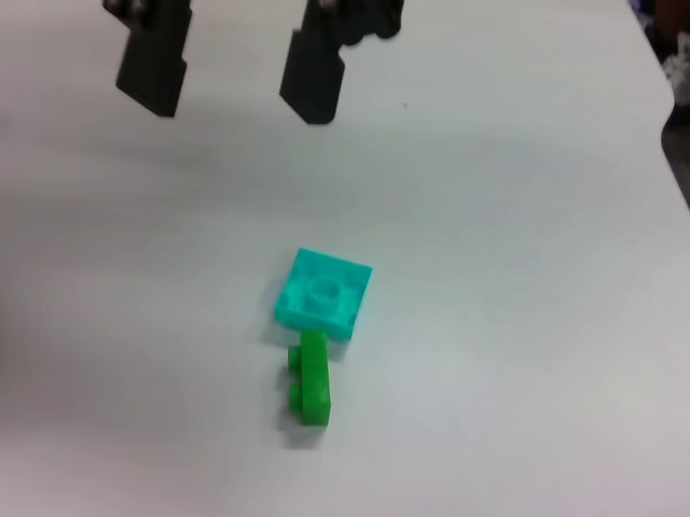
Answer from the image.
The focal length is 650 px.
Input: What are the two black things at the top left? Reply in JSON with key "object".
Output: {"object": "gripper fingers"}
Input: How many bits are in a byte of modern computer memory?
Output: Eight bits
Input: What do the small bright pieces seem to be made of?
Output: Plastic
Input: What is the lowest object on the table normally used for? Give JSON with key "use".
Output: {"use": "building things as a toy"}
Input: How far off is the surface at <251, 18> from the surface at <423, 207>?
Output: around 171 millimetres
